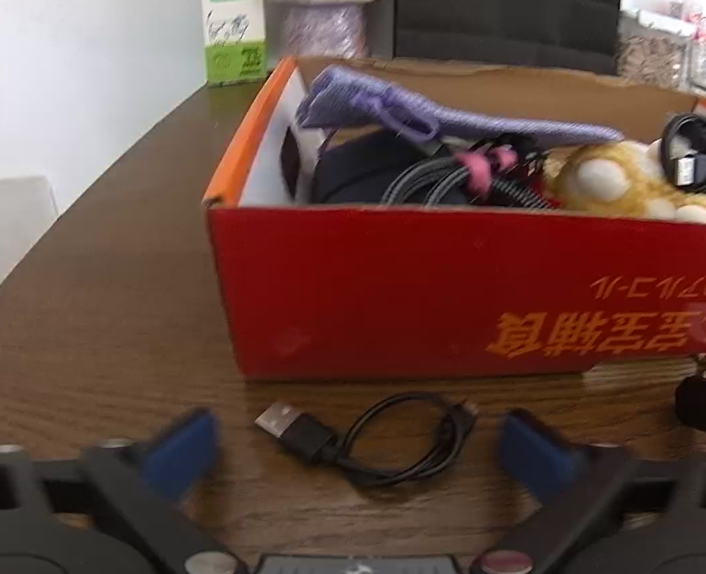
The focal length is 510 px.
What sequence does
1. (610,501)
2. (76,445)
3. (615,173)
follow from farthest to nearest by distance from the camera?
1. (615,173)
2. (76,445)
3. (610,501)

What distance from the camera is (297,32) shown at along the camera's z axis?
510 mm

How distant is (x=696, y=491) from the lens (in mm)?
71

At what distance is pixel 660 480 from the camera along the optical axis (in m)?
0.079

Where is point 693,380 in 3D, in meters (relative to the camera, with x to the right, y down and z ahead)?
(0.121, 0.033, 0.148)

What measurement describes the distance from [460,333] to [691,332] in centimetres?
9.6

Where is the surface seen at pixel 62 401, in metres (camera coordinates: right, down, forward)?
(-0.112, 0.044, 0.168)

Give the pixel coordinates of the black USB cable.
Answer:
[365, 443]

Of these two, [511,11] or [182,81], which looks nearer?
[511,11]

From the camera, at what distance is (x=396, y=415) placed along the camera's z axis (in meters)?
0.166

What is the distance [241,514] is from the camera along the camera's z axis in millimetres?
136

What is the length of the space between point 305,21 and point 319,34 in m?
0.022

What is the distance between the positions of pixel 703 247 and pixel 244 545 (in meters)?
0.171

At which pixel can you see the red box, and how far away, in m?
[500,301], 0.151 m

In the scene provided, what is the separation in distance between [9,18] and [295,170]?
697 mm

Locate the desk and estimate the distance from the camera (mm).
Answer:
[95,281], 230 mm

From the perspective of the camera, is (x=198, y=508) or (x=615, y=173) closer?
(x=198, y=508)

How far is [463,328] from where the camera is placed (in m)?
0.158

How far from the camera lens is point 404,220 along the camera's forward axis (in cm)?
13.3

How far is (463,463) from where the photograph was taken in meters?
0.150
